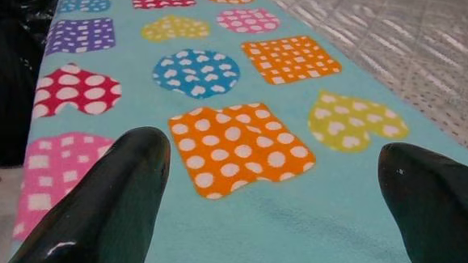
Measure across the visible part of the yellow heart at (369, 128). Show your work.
True size ~ 12.0 cm
Endpoints: (310, 116), (405, 136)
Size in pixels = sqrt((405 - 310)**2 + (136 - 116)**2) = 97 px
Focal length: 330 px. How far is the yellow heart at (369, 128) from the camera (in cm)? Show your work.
Depth = focal length * true size / size in pixels = 330 * 12.0 / 97 = 40.8 cm
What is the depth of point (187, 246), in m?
0.274
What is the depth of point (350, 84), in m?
0.496
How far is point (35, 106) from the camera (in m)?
0.401
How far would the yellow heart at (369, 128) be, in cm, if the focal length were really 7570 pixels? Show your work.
Depth = focal length * true size / size in pixels = 7570 * 12.0 / 97 = 936.5 cm
